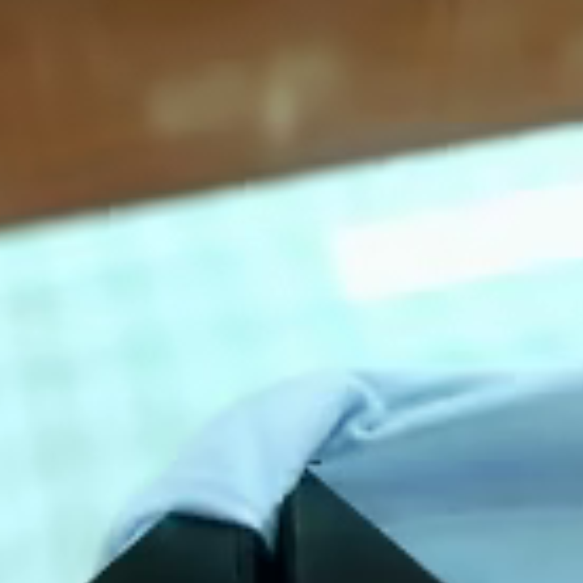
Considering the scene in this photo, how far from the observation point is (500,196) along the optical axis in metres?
0.907

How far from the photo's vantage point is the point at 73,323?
79.7 cm

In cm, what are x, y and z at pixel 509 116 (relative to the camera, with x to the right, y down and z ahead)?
(20.1, -16.2, 95.2)

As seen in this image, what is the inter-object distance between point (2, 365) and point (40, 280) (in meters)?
0.084

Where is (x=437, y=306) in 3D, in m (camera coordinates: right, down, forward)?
(0.118, 0.012, 0.827)

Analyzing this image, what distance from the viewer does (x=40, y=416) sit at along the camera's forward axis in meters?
0.746

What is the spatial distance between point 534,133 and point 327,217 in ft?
0.738

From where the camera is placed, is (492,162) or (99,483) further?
(492,162)

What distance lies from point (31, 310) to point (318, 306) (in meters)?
0.229

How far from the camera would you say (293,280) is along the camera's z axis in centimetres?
83.7

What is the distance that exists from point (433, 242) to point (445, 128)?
0.433ft

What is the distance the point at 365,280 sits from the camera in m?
0.841

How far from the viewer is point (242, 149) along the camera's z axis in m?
0.917

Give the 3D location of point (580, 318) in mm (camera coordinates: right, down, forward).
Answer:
(234, 22, 825)

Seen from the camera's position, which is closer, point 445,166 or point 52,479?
point 52,479

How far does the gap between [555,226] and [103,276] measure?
1.278 feet

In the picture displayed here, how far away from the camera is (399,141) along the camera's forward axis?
93.4 cm

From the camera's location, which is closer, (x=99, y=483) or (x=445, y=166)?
(x=99, y=483)

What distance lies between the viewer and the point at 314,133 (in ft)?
3.048

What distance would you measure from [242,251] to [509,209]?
0.239 m

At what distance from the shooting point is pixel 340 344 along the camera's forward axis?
800 mm
